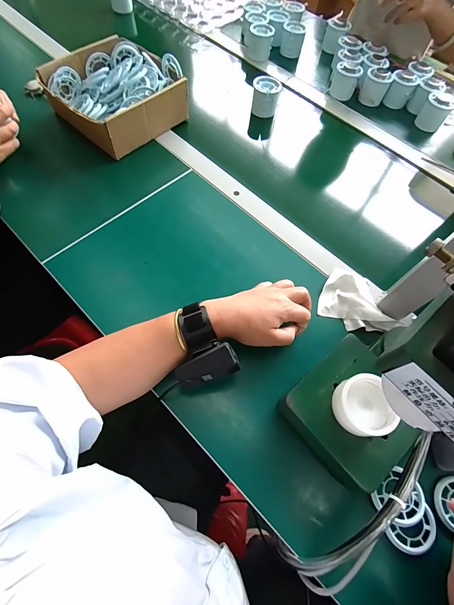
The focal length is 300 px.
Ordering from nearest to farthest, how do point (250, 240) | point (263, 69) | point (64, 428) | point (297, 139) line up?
point (64, 428) → point (250, 240) → point (263, 69) → point (297, 139)

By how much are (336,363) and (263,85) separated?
570 millimetres

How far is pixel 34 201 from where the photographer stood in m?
0.538

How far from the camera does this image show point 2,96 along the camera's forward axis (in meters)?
0.485

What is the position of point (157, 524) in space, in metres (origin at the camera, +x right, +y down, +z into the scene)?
(-0.066, 0.212, 0.287)

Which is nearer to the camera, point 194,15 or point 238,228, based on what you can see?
point 238,228

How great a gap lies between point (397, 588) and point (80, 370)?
16.08 inches

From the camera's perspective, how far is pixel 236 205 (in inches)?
20.01

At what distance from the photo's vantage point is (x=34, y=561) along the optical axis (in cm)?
18.2

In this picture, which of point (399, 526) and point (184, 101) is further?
point (184, 101)

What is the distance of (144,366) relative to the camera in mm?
336

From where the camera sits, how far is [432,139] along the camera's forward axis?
0.660 metres

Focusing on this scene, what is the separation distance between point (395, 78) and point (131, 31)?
0.735 metres

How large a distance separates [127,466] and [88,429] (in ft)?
0.924

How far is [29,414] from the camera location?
0.814ft

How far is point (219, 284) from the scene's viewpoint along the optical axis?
460 mm

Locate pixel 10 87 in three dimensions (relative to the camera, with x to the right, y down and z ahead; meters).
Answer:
(-0.664, -0.658, 0.921)

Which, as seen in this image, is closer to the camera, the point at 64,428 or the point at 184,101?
the point at 64,428

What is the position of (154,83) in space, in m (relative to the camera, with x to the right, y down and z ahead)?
(-0.129, -0.391, 0.537)

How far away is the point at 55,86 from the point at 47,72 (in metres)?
0.021

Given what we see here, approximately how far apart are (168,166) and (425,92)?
584mm

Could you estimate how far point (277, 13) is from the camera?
746mm

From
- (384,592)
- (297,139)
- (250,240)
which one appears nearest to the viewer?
(384,592)
